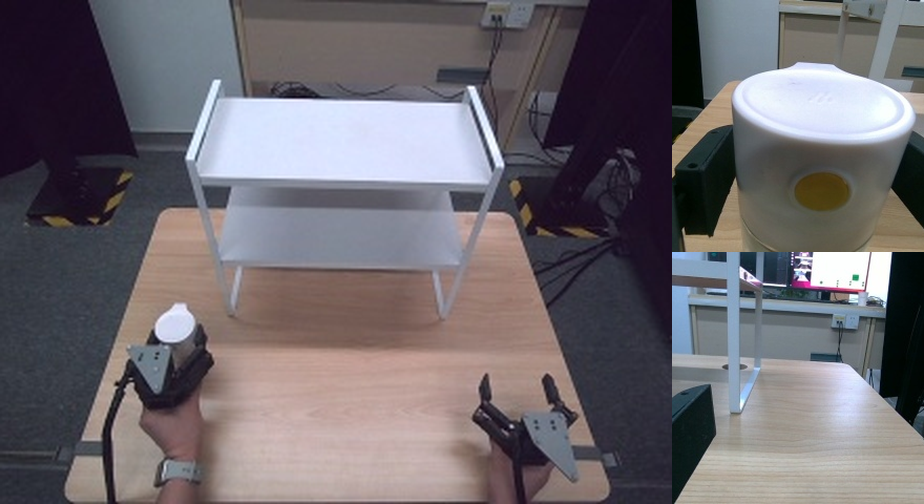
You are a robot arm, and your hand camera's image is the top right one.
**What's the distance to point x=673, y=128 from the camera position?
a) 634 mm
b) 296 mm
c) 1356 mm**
c)

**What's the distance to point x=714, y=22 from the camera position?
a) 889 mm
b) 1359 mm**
b)

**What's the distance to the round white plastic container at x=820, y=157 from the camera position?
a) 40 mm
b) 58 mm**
b)

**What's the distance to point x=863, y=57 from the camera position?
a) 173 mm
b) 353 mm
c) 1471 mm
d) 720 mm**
c)

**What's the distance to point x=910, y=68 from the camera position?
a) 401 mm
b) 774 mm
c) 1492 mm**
c)

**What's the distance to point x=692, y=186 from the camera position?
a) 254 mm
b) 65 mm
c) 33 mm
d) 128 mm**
b)

